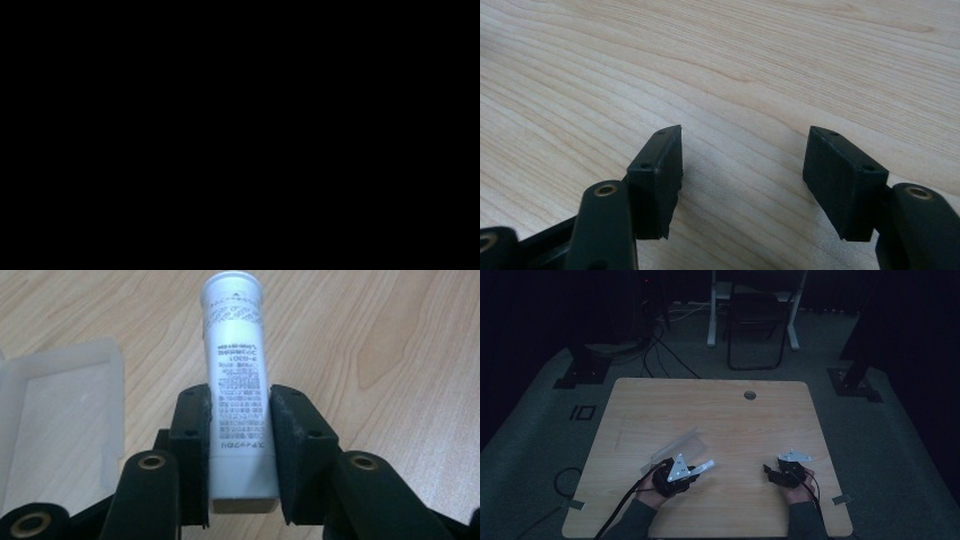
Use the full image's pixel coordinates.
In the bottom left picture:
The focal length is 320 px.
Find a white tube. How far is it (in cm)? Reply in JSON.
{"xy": [237, 373], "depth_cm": 10.5}
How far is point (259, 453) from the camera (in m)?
0.092
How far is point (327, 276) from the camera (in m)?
0.224
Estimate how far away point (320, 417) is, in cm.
8.3
